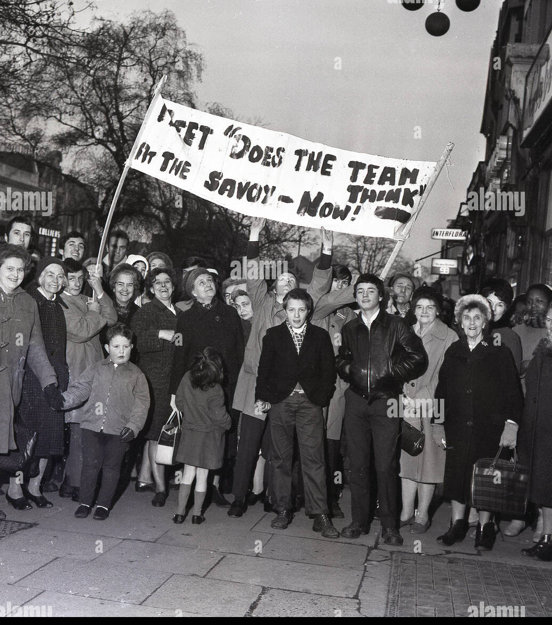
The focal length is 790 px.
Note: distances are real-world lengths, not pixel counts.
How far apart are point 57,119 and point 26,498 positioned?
2231 centimetres

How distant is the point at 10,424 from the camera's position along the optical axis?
19.8ft

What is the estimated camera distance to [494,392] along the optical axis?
243 inches

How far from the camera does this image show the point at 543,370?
600cm

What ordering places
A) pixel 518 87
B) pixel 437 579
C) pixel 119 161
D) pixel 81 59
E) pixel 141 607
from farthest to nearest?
pixel 119 161 → pixel 518 87 → pixel 81 59 → pixel 437 579 → pixel 141 607

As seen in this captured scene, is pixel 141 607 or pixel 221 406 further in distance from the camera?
pixel 221 406

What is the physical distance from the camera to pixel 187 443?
6.40 m

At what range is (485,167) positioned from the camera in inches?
1502

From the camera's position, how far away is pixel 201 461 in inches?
250

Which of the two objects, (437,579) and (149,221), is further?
(149,221)

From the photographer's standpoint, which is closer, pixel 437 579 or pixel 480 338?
pixel 437 579

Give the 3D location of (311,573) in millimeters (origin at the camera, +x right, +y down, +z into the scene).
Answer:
(226, 1676, 5140)

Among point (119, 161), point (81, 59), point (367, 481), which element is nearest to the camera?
point (367, 481)

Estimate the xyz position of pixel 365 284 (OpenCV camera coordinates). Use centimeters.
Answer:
(71, -22, 626)

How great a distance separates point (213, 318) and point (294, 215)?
3.92 ft

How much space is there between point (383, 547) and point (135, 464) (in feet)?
9.66

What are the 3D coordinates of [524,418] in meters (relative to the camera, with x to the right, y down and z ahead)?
(1.89, 0.80, 6.10)

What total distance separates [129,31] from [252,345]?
934 inches

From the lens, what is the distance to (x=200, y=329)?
683 centimetres

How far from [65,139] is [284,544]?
1003 inches

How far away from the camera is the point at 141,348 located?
718cm

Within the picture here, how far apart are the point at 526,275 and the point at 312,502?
10.6 metres

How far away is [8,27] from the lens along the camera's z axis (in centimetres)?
957
